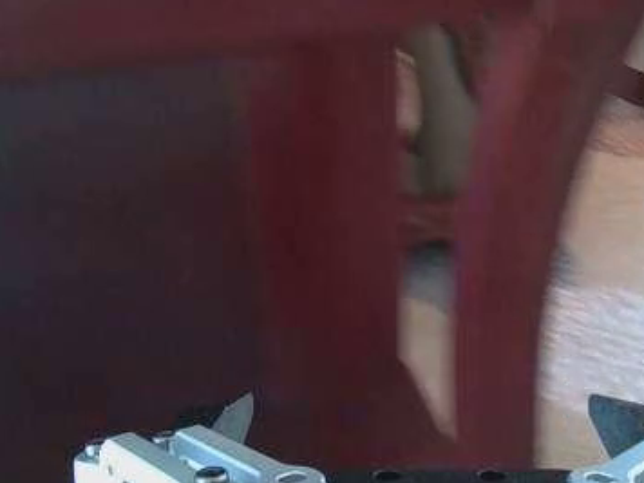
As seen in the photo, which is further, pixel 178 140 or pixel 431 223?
pixel 431 223

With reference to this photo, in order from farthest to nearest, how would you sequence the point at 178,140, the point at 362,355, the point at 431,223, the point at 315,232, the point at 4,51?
the point at 431,223 > the point at 362,355 > the point at 315,232 > the point at 178,140 > the point at 4,51

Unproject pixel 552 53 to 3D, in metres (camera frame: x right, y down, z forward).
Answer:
(0.110, -0.090, 0.328)

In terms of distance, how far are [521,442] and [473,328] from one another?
117 mm

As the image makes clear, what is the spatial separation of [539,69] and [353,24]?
102 millimetres

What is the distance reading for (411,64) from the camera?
3.441ft

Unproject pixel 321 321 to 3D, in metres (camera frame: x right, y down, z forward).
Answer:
(0.001, 0.099, 0.881)

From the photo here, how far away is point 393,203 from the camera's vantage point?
0.824m

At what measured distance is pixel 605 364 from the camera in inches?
40.90

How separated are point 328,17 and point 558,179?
0.613 ft

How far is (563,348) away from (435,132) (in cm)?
39.8

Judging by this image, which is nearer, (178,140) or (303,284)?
(178,140)

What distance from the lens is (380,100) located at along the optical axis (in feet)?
2.499

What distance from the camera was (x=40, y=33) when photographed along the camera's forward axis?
10.53 inches

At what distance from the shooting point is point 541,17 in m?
0.310

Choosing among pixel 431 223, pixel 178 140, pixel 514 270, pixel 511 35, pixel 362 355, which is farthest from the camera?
pixel 431 223

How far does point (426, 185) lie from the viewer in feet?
3.891

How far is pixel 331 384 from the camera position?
93.1 centimetres

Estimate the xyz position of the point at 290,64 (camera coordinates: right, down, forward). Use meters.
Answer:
(-0.030, -0.177, 0.712)

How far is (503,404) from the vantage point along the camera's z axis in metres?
0.503

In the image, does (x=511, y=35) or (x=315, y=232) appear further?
(x=315, y=232)

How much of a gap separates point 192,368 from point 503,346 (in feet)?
1.559

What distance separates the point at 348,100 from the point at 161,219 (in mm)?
229
